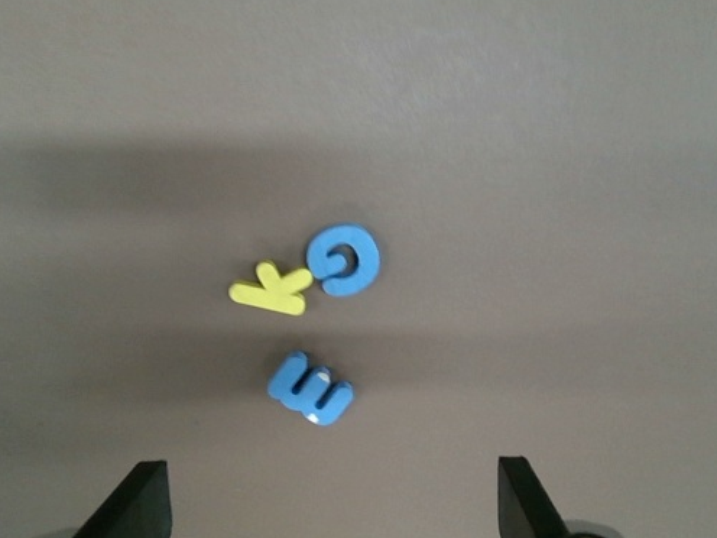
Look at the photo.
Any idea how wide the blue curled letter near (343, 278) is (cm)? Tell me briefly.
The blue curled letter near (343, 278): about 3.0cm.
